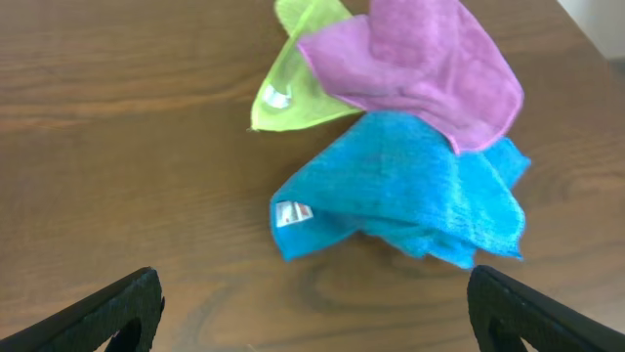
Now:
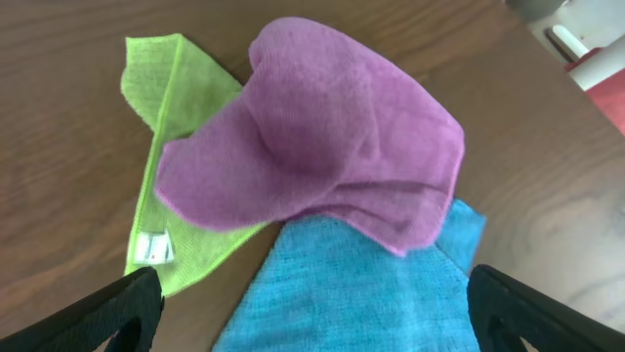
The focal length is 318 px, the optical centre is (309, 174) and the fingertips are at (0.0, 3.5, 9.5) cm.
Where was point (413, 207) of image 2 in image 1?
[473, 120]
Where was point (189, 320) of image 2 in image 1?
[281, 154]
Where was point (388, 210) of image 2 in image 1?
[452, 116]
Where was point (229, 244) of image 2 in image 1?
[325, 115]
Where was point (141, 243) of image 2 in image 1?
[268, 91]
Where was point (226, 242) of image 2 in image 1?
[323, 113]
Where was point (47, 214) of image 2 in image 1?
[209, 65]
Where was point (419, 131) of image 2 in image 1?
[487, 78]
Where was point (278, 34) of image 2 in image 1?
out of view
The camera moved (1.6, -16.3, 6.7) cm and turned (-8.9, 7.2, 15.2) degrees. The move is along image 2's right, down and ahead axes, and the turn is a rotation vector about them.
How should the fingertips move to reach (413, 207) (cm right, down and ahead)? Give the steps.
Same point in image 1: (473, 120)
Lens distortion: small
Without the rotation = (473, 120) rotated by (8.9, -7.2, -15.2) degrees = (406, 36)
Disparity in y = 36 - 207 = -171 px
Pixels from centre = 36 - 174 = -138 px
Depth = (focal length · move down - pixels from centre · move ahead) / disparity = (318 · (-16.3) - (-138) · 6.7) / (-171) = (-5183.4 - (-924.6)) / (-171) = -4258.8 / (-171) = 24.9 cm
Right of the camera = (x - centre x) · depth / focal length = (413 - 309) · 24.9 / 318 = 8.1 cm
Down from the camera = (y - centre y) · depth / focal length = (207 - 174) · 24.9 / 318 = 2.6 cm
Offset = (right, down, depth) - fingertips = (8.1, 2.6, 24.9) - (0.0, 3.5, 9.5) = (8.1, -0.9, 15.4) cm
Would the fingertips close on that exact spot? no
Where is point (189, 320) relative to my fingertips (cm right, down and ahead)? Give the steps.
Same point in image 1: (281, 154)
Lens distortion: small
Without the rotation = (281, 154) rotated by (8.9, -7.2, -15.2) degrees = (228, 117)
Disparity in y = 117 - 320 = -203 px
Pixels from centre = 117 - 174 = -57 px
Depth = (focal length · move down - pixels from centre · move ahead) / disparity = (318 · (-16.3) - (-57) · 6.7) / (-203) = (-5183.4 - (-381.9)) / (-203) = -4801.5 / (-203) = 23.7 cm
Right of the camera = (x - centre x) · depth / focal length = (189 - 309) · 23.7 / 318 = -8.9 cm
Down from the camera = (y - centre y) · depth / focal length = (320 - 174) · 23.7 / 318 = 10.9 cm
Offset = (right, down, depth) - fingertips = (-8.9, 10.9, 23.7) - (0.0, 3.5, 9.5) = (-8.9, 7.4, 14.2) cm
Would the fingertips close on that exact spot? no
